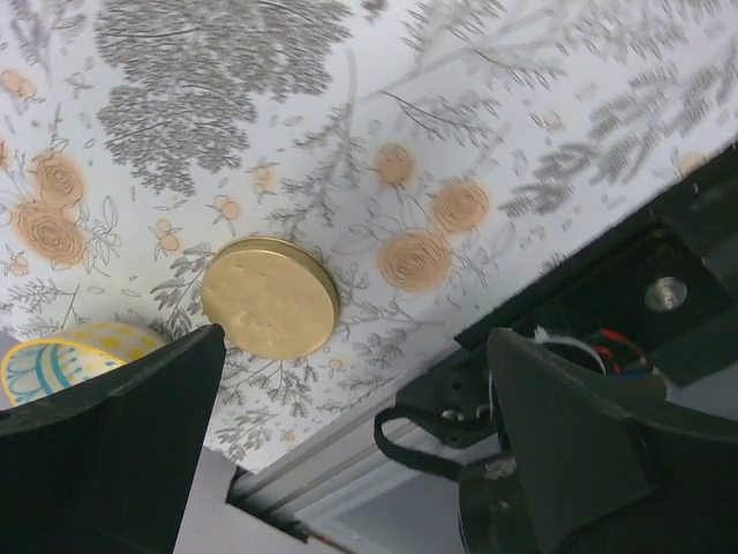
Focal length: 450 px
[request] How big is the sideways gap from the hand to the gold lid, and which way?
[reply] left by 51 mm
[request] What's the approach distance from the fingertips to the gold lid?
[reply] about 80 mm
